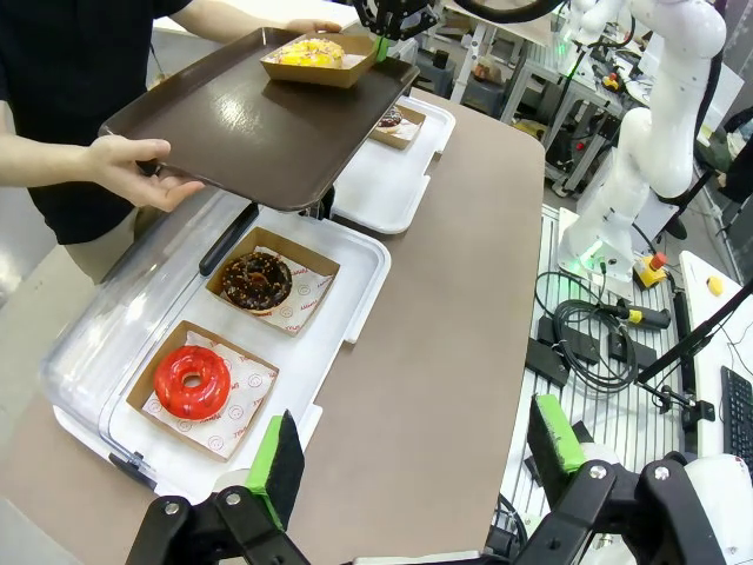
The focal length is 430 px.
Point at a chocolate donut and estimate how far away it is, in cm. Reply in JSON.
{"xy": [257, 281], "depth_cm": 55.8}
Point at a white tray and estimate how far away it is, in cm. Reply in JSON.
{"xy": [380, 188], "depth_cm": 75.2}
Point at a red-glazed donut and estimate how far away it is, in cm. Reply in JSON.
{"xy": [192, 403], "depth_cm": 43.7}
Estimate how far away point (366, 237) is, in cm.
64.9
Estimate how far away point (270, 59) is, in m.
0.515
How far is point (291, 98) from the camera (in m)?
0.518
